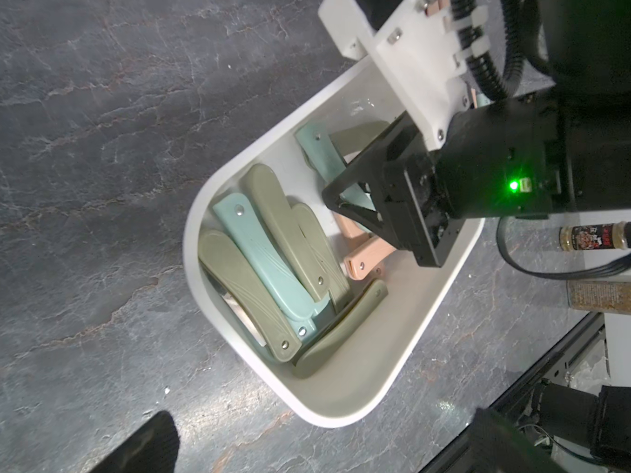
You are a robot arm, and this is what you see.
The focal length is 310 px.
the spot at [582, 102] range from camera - 12.4 cm
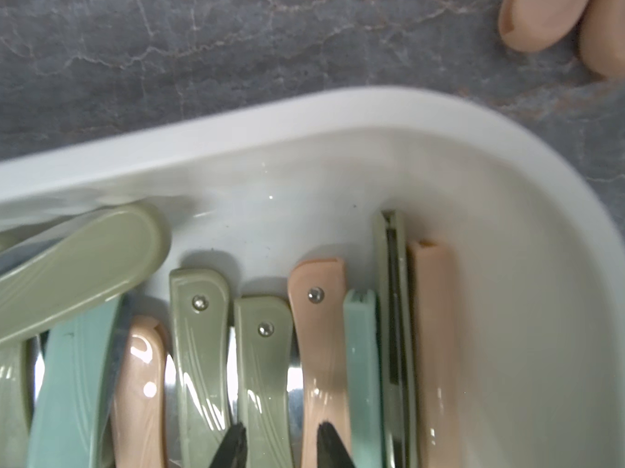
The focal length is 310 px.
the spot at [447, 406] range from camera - 10.8 cm
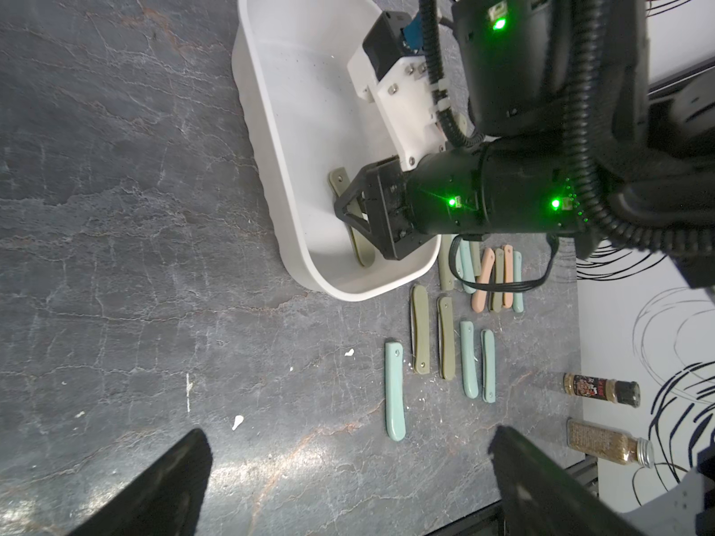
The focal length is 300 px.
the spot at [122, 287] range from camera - 19.7 cm
